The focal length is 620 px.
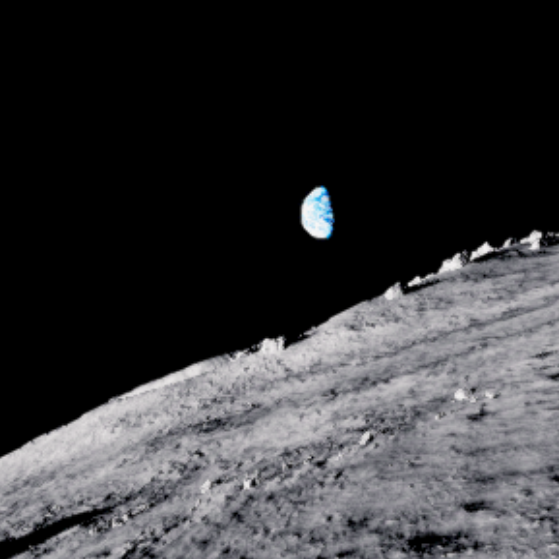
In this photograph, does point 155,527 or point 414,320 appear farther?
point 414,320

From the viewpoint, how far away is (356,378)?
1745 inches

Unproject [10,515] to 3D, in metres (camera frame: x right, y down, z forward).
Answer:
(-17.83, 15.92, 42.81)

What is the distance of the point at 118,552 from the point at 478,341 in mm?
25802

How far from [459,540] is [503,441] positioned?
456cm

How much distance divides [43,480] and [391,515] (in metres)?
60.4

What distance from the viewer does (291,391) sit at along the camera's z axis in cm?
5703

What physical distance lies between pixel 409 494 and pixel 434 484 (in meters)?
0.47

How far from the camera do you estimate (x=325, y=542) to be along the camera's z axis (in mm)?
9937

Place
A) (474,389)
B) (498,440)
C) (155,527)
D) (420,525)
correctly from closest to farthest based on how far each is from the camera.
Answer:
(420,525), (498,440), (155,527), (474,389)

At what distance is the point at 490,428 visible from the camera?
1340 centimetres

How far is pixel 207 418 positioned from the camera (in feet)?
207

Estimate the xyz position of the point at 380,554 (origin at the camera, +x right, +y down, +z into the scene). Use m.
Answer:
(1.40, 3.76, 8.40)

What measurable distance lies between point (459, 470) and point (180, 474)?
2263 centimetres

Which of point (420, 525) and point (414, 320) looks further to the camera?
point (414, 320)

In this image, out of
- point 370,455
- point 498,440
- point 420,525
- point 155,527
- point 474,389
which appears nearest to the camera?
point 420,525

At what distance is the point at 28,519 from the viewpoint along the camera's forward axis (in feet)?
120

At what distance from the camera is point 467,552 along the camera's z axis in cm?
726

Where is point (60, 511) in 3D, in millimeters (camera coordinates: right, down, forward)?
(-11601, 12558, 34167)

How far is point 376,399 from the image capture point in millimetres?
28462

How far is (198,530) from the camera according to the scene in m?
15.2

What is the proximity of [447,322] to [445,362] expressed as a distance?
3230 cm

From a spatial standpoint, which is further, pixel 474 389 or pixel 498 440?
pixel 474 389
